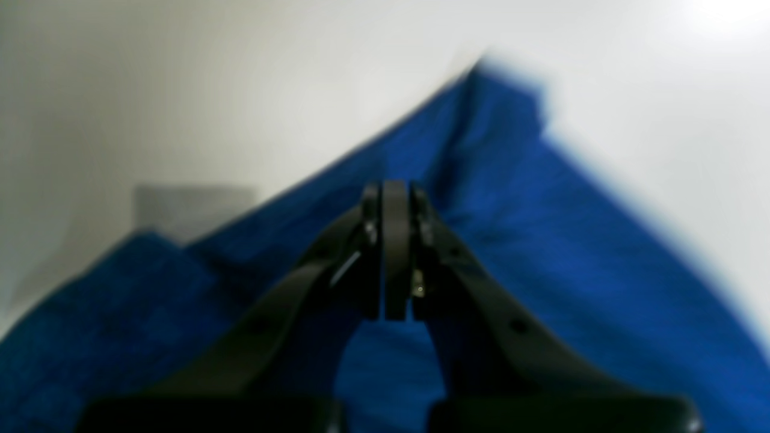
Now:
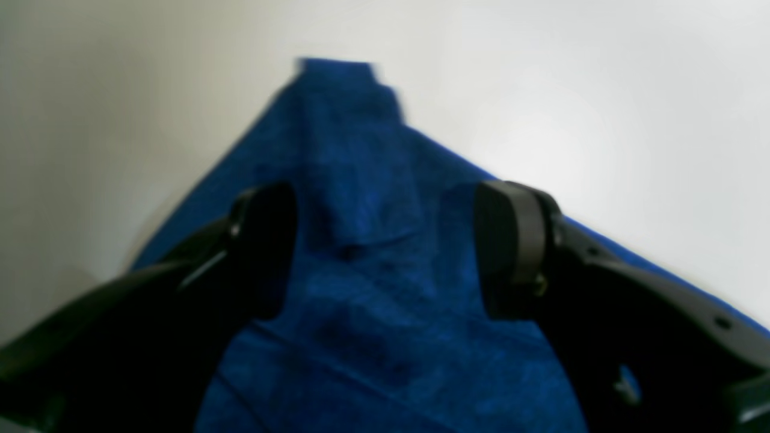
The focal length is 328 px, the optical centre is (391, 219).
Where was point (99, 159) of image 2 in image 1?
[101, 102]
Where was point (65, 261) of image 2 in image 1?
[12, 210]
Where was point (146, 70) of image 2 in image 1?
[188, 27]
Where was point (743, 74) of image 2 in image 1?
[682, 161]
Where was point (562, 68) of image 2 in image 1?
[569, 128]
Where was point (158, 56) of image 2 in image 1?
[206, 19]
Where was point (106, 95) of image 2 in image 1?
[130, 39]
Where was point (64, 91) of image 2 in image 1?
[73, 20]
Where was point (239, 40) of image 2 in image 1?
[301, 29]
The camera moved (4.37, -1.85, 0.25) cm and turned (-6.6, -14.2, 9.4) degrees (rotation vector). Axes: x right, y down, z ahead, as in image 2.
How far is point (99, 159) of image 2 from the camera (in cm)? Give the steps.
Same point in image 1: (101, 102)
Lens distortion: small
Without the rotation = (101, 102) rotated by (6.6, 14.2, -9.4) degrees = (199, 119)
Shift in x = 199 - 99 = 100 px
Pixels from centre = 199 - 391 = -192 px
Depth = (focal length * move right - pixels from centre * move ahead) / shift = (328 * 4.37 - (-192) * 0.25) / 100 = (1433.36 - (-48)) / 100 = 1481.36 / 100 = 14.8 cm
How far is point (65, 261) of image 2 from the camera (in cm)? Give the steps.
Same point in image 1: (12, 210)
Lens distortion: too large to triangulate
Estimated depth ≈ 15.4 cm
